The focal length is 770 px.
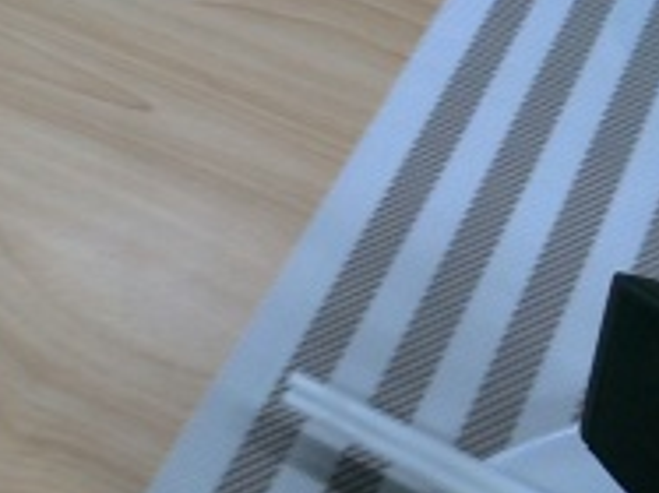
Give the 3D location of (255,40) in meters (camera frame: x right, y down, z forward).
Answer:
(-0.025, -0.067, 0.253)

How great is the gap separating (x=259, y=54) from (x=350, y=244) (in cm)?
7.5

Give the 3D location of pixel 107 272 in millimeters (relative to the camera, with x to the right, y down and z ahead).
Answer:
(-62, 7, 208)

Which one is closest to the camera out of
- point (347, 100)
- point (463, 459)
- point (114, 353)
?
point (463, 459)

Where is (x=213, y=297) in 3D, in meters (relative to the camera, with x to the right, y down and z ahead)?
(-0.032, 0.014, 0.207)

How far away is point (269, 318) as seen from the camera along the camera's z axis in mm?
205

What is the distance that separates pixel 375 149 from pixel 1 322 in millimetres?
119

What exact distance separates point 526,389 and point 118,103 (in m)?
0.146

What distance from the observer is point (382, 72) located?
249 mm

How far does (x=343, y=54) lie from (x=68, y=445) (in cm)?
14.8

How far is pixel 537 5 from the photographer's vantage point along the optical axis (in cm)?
26.6

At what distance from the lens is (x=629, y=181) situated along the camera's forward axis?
234mm

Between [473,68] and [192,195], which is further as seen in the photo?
[473,68]

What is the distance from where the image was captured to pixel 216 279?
8.27 inches

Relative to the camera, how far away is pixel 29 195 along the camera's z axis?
0.219 meters

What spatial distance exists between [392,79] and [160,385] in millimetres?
121

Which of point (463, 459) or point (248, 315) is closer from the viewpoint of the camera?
point (463, 459)

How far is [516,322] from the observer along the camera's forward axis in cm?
21.0

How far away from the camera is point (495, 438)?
19.4cm

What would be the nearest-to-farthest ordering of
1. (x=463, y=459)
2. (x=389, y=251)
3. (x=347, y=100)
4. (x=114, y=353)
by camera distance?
(x=463, y=459) < (x=114, y=353) < (x=389, y=251) < (x=347, y=100)

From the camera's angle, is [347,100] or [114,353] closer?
[114,353]

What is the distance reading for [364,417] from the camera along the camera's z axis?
171 millimetres
